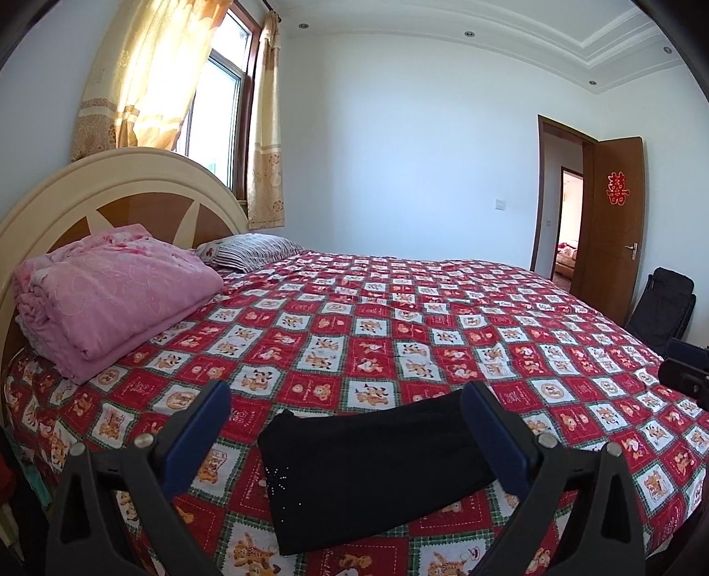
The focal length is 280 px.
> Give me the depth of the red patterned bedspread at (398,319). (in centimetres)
About 71.2 centimetres.
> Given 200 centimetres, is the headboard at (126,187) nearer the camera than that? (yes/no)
Yes.
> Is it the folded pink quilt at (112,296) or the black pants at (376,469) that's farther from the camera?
The folded pink quilt.
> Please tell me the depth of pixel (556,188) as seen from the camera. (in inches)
About 137.0 inches.
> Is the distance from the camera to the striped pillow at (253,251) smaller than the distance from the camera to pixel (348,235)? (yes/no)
Yes.
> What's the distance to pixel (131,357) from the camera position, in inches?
About 16.4 inches.
